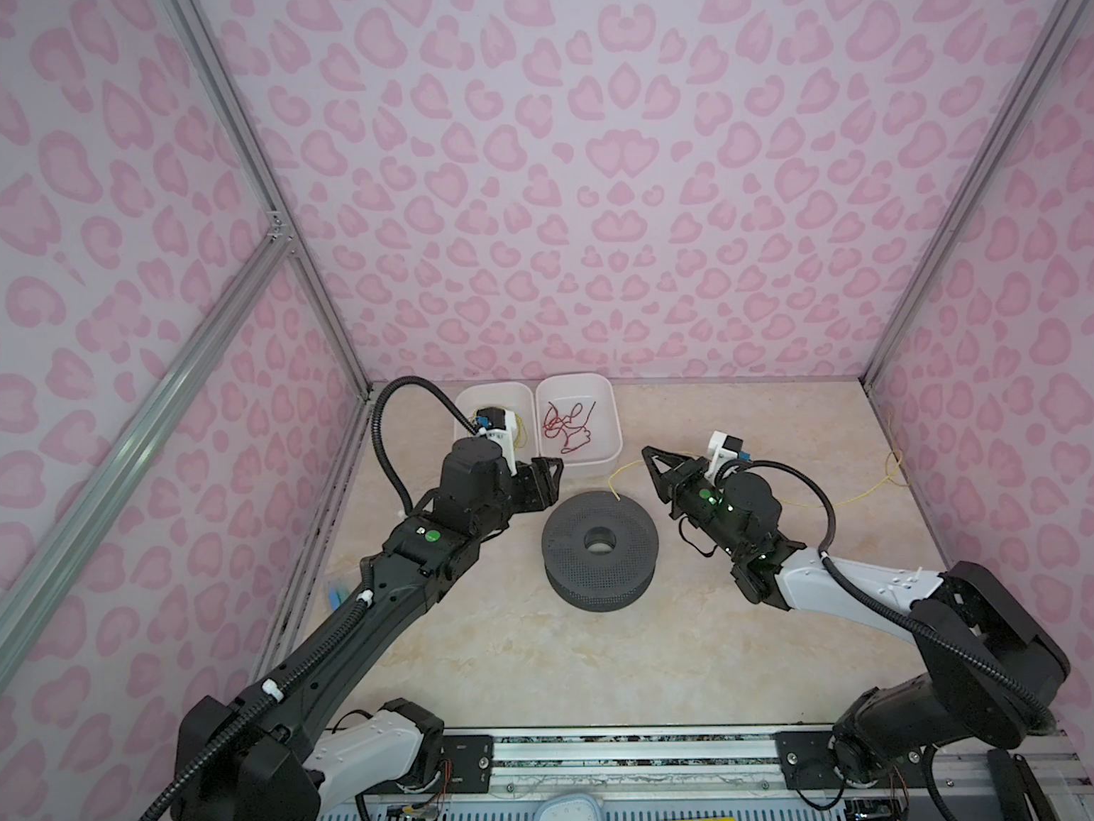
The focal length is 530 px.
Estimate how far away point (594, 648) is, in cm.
85.8
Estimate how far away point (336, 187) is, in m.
0.91
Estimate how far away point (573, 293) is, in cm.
108.8
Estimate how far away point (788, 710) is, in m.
0.80
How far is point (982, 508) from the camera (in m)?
0.94
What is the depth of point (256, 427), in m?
0.91
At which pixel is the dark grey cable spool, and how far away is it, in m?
(609, 573), 0.863 m
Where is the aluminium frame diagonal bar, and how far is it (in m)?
(139, 441), 0.628 m
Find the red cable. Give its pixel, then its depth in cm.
(554, 423), 114.4 cm
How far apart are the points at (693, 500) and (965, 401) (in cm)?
61.5
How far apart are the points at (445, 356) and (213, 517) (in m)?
0.56
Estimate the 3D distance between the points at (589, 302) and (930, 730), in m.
0.88
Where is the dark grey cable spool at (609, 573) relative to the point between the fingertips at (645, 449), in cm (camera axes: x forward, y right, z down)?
4.3, -5.4, 20.3
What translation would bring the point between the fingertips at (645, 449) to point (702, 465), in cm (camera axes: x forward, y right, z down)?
-8.6, 7.0, 1.8
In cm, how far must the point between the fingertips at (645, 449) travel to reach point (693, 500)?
12.3
